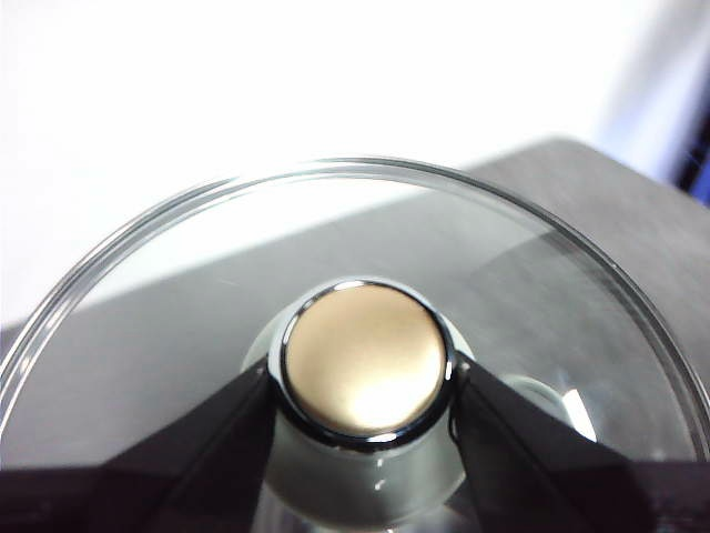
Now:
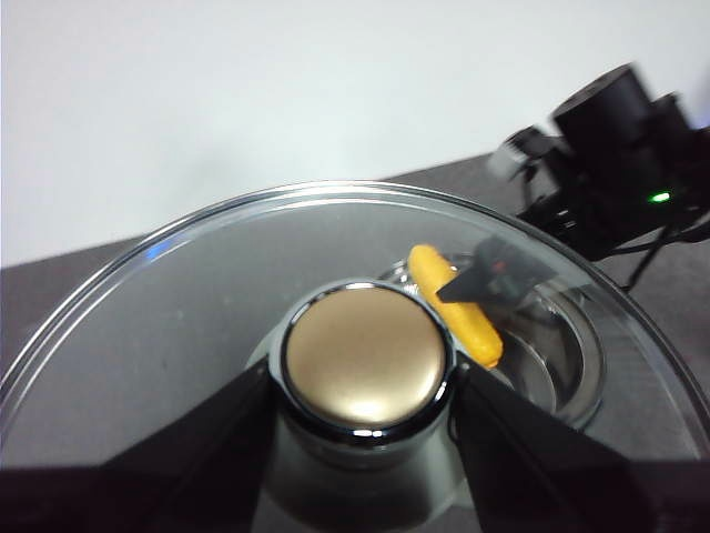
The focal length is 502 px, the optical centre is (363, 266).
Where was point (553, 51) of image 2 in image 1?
[468, 74]
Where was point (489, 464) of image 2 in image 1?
on the gripper
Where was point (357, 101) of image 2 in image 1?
[240, 144]
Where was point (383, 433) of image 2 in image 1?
moved
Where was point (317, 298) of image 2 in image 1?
moved
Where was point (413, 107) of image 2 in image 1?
[312, 146]
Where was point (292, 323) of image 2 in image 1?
moved
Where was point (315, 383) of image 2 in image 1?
moved
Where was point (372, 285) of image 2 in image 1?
moved
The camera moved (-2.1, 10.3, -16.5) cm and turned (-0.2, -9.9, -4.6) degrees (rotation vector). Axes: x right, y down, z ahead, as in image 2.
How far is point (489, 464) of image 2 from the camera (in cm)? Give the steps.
Match in image 1: it moves with the camera, so can't triangulate
Depth ~ 9.8 cm
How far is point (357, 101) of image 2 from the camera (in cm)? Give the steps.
Match in image 1: (240, 144)
Lens distortion: small
With the camera's turn undone = (240, 144) rotated by (0.2, 9.9, 4.6) degrees = (339, 139)
Shift in y = 139 - 101 = 38 px
Pixels from centre = 139 - 266 = -127 px
Depth = (focal length * move down - pixels from centre * move ahead) / shift = (502 * 10.3 - (-127) * (-16.5)) / 38 = (5170.6 - 2095.5) / 38 = 3075.1 / 38 = 80.9 cm
